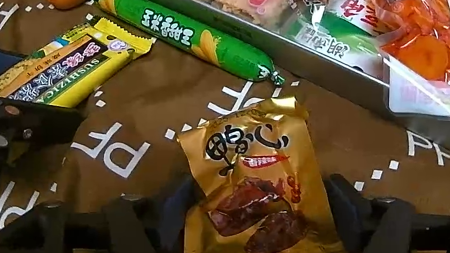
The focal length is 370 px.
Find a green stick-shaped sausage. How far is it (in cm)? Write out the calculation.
Pixel: (248, 63)
Opposite edges: (182, 49), (196, 20)
Apparent size = √((196 - 182)² + (49 - 20)²) = 32 px
Physical size ≈ 1.7 cm
Depth = focal length × physical size / apparent size = 370 × 1.7 / 32 = 19.7 cm
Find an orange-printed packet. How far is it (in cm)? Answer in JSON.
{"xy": [261, 226], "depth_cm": 12.7}
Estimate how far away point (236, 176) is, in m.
0.14
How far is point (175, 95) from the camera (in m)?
0.19
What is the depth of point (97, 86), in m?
0.19
